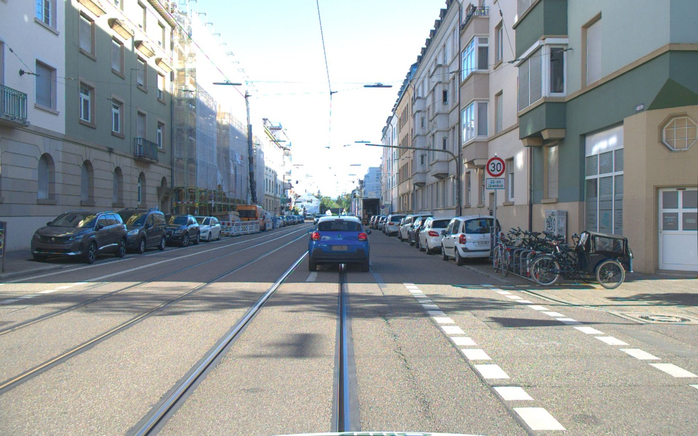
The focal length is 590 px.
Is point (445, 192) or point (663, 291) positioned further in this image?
point (445, 192)

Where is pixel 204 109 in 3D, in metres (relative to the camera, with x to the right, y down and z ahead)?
(-11.30, -7.57, 44.28)

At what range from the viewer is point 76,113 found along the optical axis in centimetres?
2691

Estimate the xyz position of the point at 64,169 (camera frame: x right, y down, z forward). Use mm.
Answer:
(-12732, -1889, 25752)

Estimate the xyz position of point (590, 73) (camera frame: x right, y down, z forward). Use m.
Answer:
(7.58, -4.30, 18.84)

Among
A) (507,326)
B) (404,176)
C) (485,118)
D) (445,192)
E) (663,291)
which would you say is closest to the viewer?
(507,326)

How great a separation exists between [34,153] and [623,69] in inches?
841

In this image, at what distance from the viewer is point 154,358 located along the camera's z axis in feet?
20.8

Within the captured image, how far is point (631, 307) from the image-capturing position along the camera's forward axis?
10.0 meters

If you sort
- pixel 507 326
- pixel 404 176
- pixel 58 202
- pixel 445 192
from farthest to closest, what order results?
1. pixel 404 176
2. pixel 445 192
3. pixel 58 202
4. pixel 507 326

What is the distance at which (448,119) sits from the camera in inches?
1675

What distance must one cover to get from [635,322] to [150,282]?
9900mm

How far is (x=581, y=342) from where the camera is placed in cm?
695

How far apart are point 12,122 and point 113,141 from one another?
10.6 meters

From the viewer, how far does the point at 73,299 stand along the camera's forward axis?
10676mm

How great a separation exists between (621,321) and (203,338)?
19.0ft

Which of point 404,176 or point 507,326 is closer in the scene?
point 507,326

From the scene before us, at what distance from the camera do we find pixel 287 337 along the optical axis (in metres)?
7.39

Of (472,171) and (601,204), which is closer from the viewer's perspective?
(601,204)

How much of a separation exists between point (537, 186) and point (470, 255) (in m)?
5.76

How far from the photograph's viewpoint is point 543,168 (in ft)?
74.4

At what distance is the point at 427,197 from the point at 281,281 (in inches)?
1613

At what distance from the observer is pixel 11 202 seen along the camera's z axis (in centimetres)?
2167
